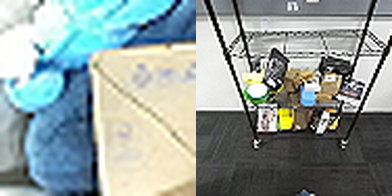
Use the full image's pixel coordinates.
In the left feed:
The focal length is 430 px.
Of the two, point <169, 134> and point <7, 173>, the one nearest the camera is point <169, 134>.
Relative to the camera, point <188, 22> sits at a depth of 42.5 cm.
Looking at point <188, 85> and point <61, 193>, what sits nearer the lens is point <188, 85>.
